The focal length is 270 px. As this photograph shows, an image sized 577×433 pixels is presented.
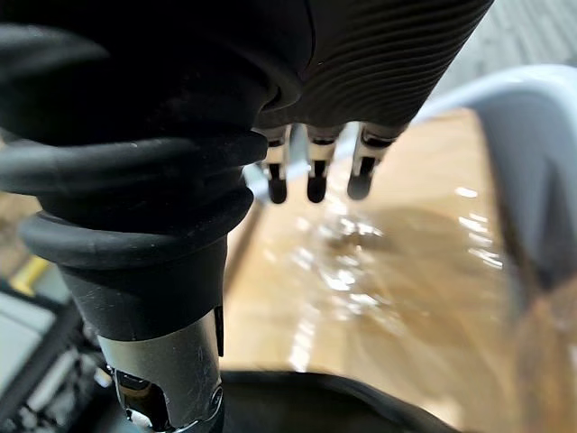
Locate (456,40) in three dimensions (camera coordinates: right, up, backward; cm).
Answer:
(4.0, 4.3, -6.3)

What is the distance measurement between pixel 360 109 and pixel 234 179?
0.159 feet

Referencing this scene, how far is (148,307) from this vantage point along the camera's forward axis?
0.065 metres

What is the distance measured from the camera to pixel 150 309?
66 millimetres

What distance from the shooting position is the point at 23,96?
0.041 metres

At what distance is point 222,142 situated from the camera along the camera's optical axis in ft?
0.190

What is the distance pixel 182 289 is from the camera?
68mm

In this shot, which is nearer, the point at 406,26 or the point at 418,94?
the point at 406,26

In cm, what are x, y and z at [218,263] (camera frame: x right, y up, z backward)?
(-1.8, -1.0, -7.5)

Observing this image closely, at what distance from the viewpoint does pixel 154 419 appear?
8.3 centimetres

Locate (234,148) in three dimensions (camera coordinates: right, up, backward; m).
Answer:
(-0.011, 0.018, -0.061)

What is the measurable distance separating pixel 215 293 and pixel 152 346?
0.066 ft

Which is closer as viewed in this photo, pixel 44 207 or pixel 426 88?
pixel 44 207

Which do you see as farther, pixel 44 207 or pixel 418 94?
pixel 418 94

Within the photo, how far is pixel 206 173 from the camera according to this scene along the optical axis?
0.057m

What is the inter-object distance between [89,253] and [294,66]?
0.190 feet

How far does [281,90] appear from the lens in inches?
2.52

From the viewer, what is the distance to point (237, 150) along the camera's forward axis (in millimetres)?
62

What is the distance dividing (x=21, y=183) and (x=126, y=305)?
0.105 feet

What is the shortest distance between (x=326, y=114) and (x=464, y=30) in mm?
41
